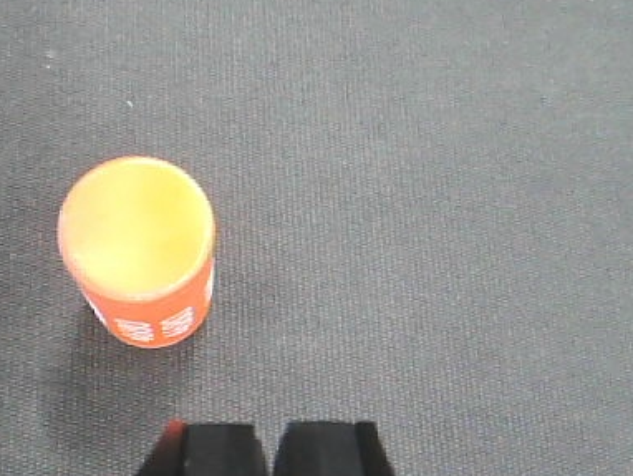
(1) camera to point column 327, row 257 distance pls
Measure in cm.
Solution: 32.1 centimeters
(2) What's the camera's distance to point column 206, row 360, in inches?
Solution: 11.9 inches
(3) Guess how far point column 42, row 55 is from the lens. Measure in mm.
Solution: 331 millimeters
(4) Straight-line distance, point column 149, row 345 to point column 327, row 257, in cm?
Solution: 7.7 centimeters
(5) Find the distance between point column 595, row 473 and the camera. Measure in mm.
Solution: 309 millimeters
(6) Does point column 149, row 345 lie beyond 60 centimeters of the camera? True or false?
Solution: false
